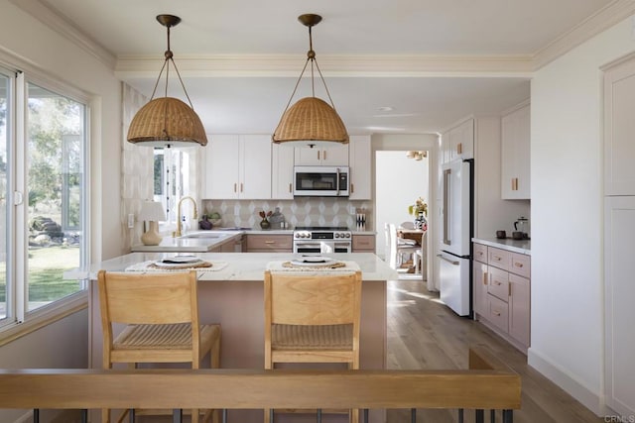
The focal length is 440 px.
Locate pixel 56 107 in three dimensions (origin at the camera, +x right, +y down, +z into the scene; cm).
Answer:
(-161, -64, 269)

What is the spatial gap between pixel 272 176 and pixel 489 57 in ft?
11.1

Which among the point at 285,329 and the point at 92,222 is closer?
the point at 285,329

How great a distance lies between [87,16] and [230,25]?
0.83m

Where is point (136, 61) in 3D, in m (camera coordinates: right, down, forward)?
(-1.38, -1.14, 3.34)

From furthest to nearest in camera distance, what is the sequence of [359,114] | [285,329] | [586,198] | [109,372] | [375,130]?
1. [375,130]
2. [359,114]
3. [586,198]
4. [285,329]
5. [109,372]

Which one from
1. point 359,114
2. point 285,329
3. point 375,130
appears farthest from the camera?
point 375,130

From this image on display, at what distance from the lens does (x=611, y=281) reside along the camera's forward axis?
252 centimetres

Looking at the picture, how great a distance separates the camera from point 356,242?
5.75 metres

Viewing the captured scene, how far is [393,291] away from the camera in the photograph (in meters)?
6.24

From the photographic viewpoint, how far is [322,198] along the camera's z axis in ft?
20.7

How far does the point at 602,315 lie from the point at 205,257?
2457 millimetres

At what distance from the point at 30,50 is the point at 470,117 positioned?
4.11 m

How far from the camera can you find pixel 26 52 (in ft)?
7.46

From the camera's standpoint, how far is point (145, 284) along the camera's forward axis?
71.5 inches

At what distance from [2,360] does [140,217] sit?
1.64m

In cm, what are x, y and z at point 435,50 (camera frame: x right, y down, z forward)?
(86, -118, 320)

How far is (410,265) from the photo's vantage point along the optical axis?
27.1 ft

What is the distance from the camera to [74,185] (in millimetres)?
2910

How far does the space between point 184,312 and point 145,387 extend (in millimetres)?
1068

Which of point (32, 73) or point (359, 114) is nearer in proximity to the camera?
point (32, 73)

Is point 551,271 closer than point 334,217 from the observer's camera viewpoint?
Yes

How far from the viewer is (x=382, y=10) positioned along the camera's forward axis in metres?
2.53
